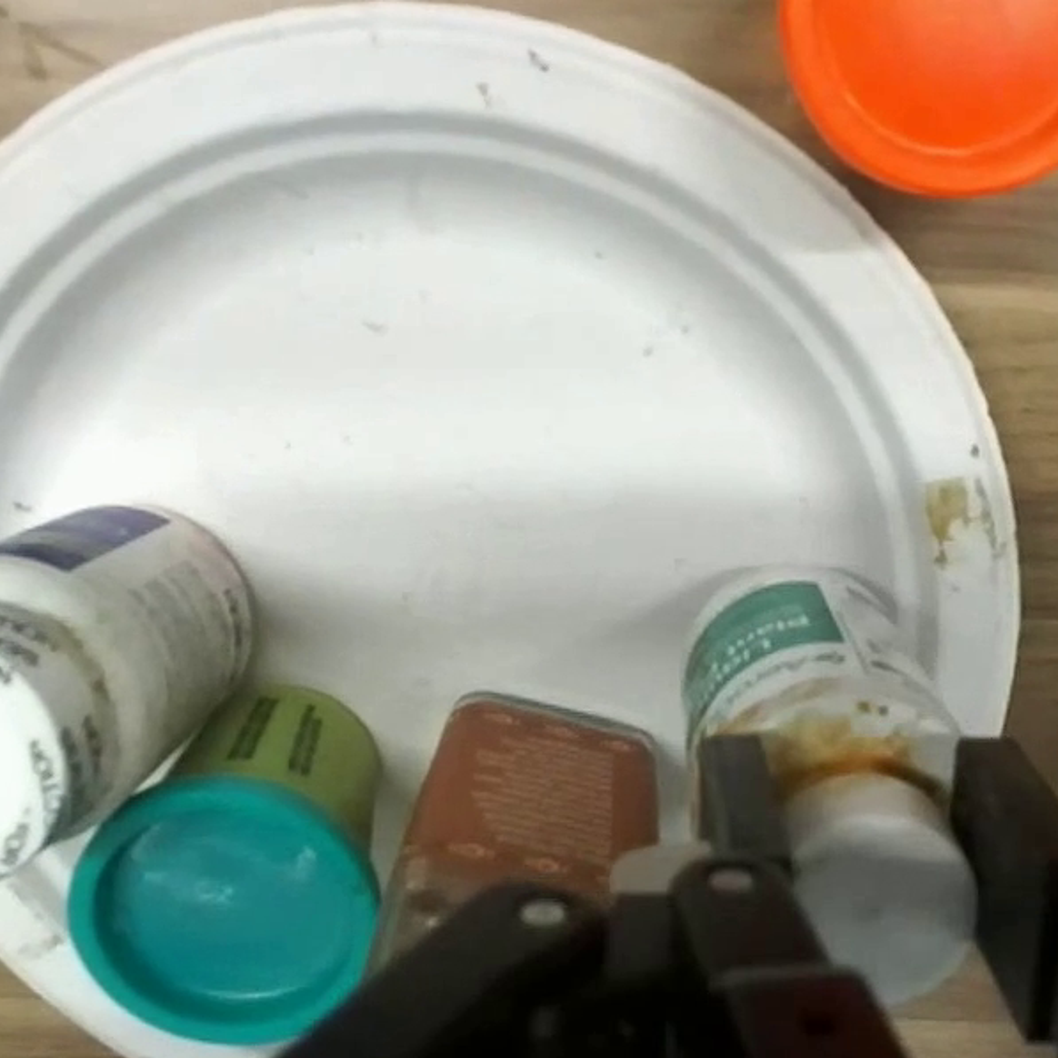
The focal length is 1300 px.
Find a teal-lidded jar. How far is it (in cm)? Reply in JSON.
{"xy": [225, 888], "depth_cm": 21.6}
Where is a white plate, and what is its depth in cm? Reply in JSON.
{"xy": [399, 289], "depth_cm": 23.5}
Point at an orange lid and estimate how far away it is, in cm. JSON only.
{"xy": [957, 91], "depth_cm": 18.0}
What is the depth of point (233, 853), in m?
0.214
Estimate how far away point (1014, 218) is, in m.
0.234
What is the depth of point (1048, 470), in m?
0.249
